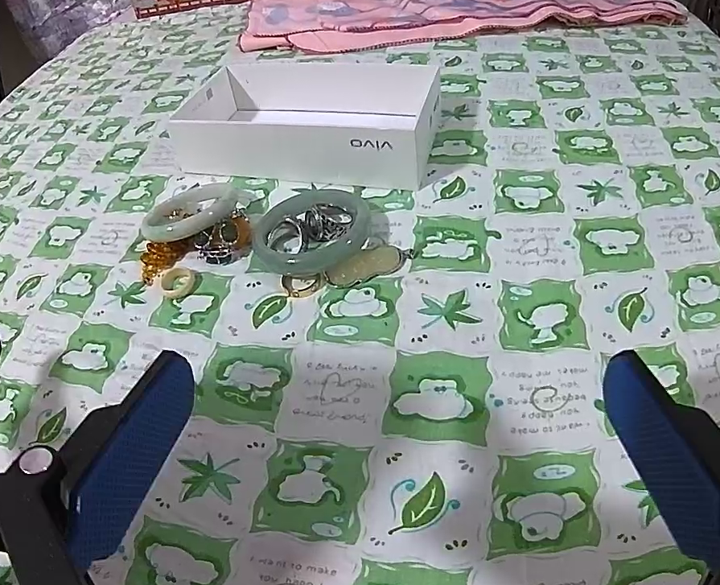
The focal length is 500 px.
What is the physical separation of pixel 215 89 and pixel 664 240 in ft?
1.157

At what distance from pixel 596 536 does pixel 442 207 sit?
204 mm

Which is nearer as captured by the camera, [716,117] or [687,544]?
[687,544]

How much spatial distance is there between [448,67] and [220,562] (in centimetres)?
41.8

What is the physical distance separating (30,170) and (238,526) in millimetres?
402

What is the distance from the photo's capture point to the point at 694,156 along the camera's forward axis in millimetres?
293

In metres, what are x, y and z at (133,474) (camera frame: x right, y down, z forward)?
(-0.044, 0.037, 0.085)

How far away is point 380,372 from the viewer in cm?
22.7

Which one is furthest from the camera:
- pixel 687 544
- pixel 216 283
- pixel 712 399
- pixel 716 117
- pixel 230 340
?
pixel 716 117

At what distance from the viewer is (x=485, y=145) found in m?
0.330

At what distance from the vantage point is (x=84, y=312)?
0.888 ft

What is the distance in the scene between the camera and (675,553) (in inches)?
5.76

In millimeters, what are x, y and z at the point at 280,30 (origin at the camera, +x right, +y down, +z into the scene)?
(-96, -295, 505)

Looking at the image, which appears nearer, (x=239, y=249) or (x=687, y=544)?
(x=687, y=544)

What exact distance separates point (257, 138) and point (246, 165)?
2.7 cm

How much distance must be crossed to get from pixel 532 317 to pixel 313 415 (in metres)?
0.115

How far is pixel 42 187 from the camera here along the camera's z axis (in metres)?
0.370

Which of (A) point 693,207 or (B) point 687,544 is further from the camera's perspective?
(A) point 693,207

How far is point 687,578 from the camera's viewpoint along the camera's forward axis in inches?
5.44

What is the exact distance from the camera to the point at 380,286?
26.1 centimetres

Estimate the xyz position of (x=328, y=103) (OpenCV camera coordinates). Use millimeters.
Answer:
(-27, -151, 376)

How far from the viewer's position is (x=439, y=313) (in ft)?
0.798

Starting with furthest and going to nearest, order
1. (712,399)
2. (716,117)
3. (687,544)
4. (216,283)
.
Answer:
(716,117) → (216,283) → (712,399) → (687,544)
